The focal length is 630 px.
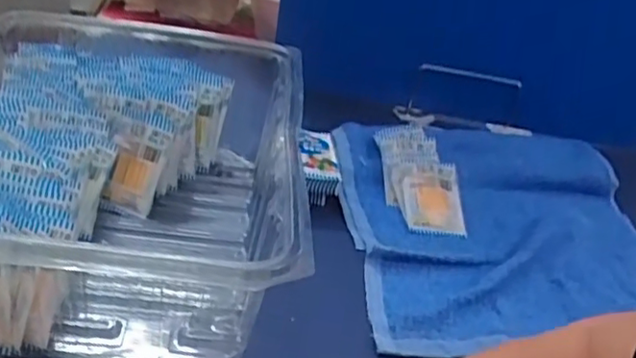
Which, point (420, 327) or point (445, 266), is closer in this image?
point (420, 327)

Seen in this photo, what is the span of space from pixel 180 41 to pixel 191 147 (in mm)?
147

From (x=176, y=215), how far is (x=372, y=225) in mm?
210

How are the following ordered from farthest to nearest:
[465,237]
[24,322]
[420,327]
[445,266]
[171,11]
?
[171,11] → [465,237] → [445,266] → [420,327] → [24,322]

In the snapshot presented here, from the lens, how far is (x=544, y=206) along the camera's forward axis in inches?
30.53

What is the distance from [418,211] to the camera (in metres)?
0.715

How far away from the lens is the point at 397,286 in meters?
0.603

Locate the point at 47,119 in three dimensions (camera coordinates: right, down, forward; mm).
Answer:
(-271, -60, 614)

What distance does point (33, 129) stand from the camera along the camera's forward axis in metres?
0.580

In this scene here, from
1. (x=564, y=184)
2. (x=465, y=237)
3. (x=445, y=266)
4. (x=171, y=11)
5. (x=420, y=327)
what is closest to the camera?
(x=420, y=327)

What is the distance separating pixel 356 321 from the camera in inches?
21.35

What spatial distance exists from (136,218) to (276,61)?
10.58 inches

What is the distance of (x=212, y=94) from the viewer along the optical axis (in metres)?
0.733

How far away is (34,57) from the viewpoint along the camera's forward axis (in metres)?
0.703

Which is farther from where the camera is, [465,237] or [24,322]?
[465,237]

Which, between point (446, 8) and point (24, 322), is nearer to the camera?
point (24, 322)

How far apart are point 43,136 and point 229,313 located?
25.2cm

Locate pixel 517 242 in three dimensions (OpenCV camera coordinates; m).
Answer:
(0.212, 0.070, 0.691)

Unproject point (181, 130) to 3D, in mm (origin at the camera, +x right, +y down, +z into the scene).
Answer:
(-148, -52, 671)

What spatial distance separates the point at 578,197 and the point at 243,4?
79.3cm

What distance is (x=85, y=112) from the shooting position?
639 millimetres

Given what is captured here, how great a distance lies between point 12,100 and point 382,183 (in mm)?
419

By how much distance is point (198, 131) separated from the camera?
73.2 cm
